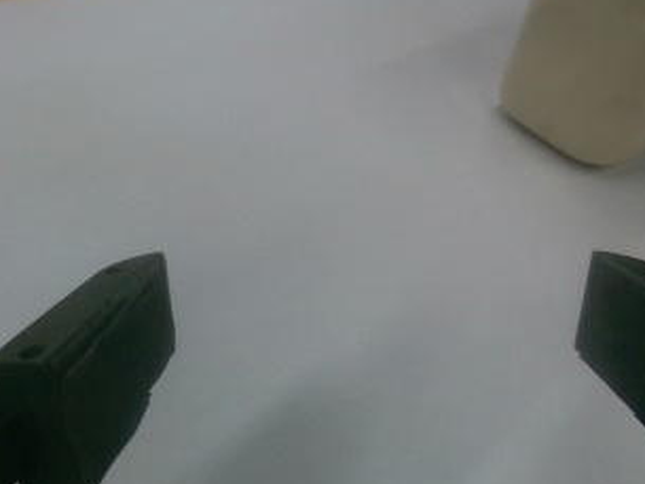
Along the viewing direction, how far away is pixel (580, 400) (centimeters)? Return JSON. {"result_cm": 15.0}
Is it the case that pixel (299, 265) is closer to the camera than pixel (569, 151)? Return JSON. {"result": true}
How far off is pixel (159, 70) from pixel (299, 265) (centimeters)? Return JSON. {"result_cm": 16.4}
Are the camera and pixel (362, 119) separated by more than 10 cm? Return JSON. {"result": true}
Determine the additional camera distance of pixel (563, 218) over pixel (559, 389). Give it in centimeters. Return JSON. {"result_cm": 5.7}
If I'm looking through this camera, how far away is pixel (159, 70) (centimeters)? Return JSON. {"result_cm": 26.8}
